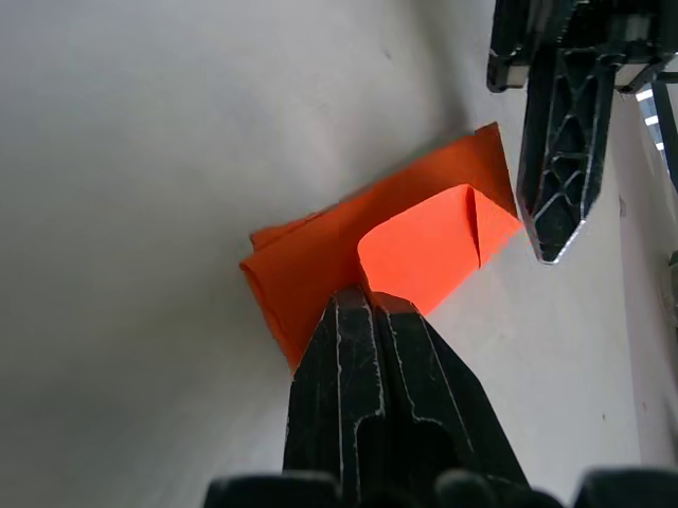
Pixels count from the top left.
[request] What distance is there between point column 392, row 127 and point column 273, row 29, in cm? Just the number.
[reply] 5.2
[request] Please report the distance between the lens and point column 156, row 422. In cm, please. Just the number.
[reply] 7.8
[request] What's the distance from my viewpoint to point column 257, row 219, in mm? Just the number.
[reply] 102
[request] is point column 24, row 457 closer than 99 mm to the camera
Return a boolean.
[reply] True
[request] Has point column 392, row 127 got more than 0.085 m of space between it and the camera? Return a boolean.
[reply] True
